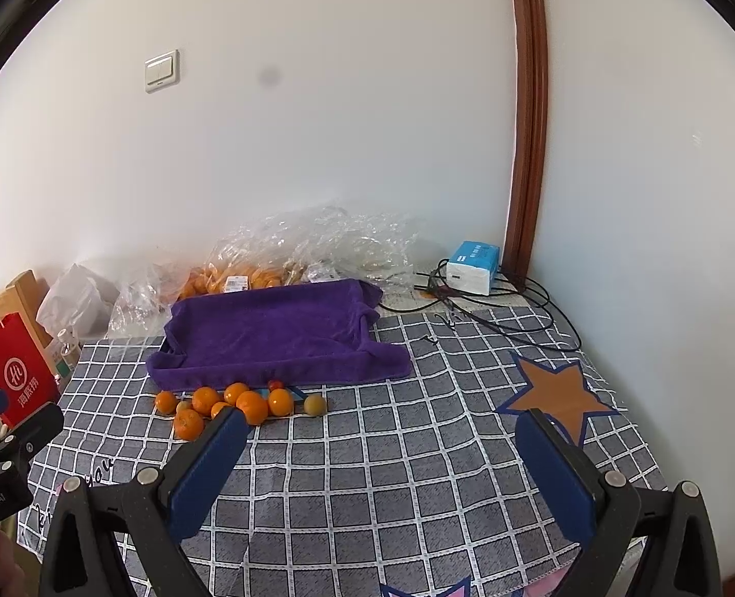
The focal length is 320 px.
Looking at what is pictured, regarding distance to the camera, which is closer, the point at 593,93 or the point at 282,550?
the point at 282,550

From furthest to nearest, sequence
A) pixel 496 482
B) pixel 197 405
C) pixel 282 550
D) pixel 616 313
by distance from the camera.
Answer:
pixel 616 313 → pixel 197 405 → pixel 496 482 → pixel 282 550

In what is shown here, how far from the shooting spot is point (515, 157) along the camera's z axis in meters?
0.622

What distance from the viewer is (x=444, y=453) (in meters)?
0.305

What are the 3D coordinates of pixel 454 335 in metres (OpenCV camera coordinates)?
(0.138, 0.058, 0.486)

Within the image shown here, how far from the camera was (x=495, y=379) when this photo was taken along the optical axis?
39.5 centimetres

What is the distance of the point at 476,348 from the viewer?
45.5 centimetres

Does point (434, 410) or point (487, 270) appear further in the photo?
point (487, 270)

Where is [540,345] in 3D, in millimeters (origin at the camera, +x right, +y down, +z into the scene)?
(278, 72, 452)

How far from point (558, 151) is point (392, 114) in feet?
1.162

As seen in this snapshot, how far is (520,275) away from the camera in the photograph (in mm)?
697

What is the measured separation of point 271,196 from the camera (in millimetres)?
635

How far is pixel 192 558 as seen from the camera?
0.629ft

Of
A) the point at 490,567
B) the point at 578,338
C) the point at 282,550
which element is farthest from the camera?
the point at 578,338

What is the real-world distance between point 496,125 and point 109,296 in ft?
3.578

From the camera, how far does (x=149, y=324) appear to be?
0.496 meters

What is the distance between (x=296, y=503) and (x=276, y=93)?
0.690m

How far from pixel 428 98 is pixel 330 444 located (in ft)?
2.150

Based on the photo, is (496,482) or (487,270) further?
(487,270)

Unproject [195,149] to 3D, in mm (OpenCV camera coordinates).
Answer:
(-376, -330, 563)

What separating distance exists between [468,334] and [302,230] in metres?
0.383

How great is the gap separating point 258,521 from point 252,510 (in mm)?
16

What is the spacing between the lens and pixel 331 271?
601 mm
